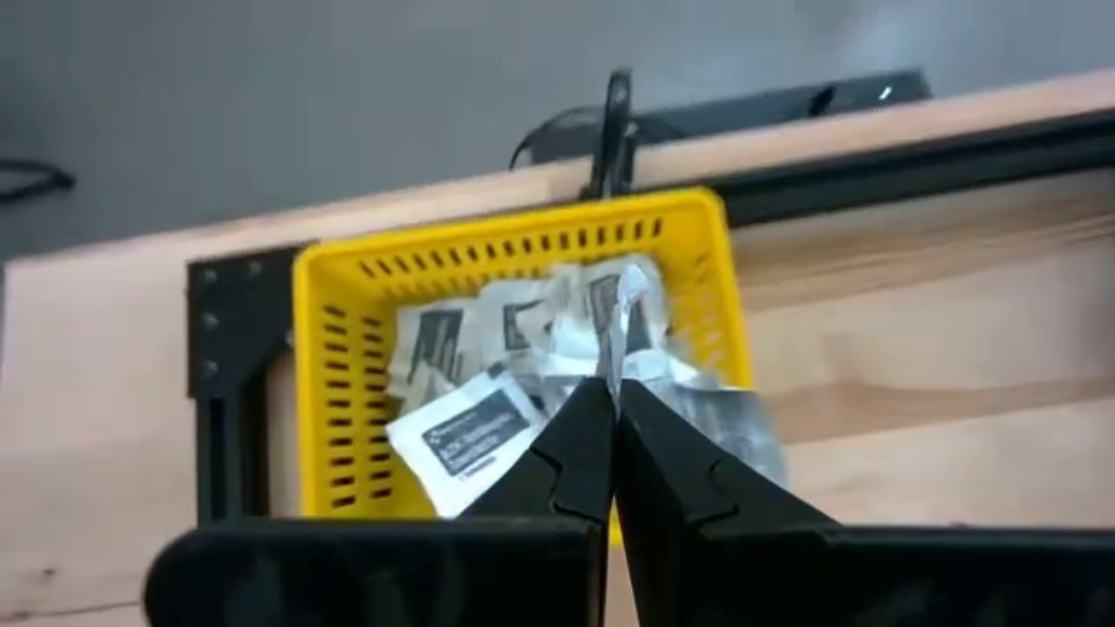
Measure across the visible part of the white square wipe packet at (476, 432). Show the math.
Actual span ≈ 4.6 cm
Opposite edges: (415, 474), (528, 398)
Span in pixels = √((528 − 415)² + (474 − 398)²) = 136 px
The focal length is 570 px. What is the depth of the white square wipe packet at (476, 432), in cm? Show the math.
Depth = focal length × actual span / span in pixels = 570 × 4.6 / 136 = 19.3 cm
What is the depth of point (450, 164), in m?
1.191
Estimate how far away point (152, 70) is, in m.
1.318
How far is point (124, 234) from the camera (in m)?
1.215
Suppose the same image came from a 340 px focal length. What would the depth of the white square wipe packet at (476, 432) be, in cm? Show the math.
Depth = focal length × actual span / span in pixels = 340 × 4.6 / 136 = 11.5 cm
